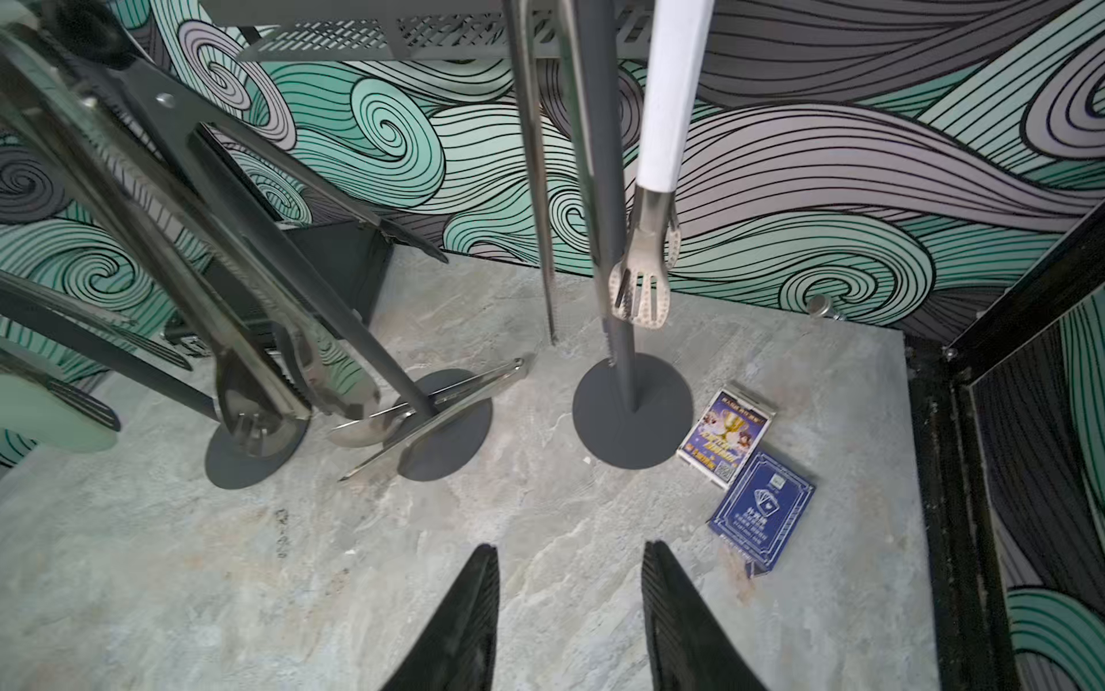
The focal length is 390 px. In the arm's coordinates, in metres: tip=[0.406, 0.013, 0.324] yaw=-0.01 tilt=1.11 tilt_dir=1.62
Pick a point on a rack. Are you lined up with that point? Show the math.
Rack: at (621, 371)
Where the gripper would land if lowered vertically: (605, 630)
Offset right in the picture ≈ 0.031 m
Offset up in the picture ≈ 0.198 m
Picture right, in the arm's axes = (cos(yaw), sin(yaw)) = (cos(-0.01), sin(-0.01)) = (1.000, -0.010)
Picture up, in the arm's axes = (-sin(yaw), cos(yaw)) = (0.010, 1.000)
Move = offset right × picture right + offset up × picture up = 0.031 × (1.000, -0.010) + 0.198 × (0.010, 1.000) = (0.033, 0.198) m
Goal = tip + move = (0.406, 0.013) + (0.033, 0.198) = (0.439, 0.211) m
Length of the move = √(0.033² + 0.198²) = 0.201 m
Lined up (within 0.02 m)? 0.201 ≥ 0.02, so no
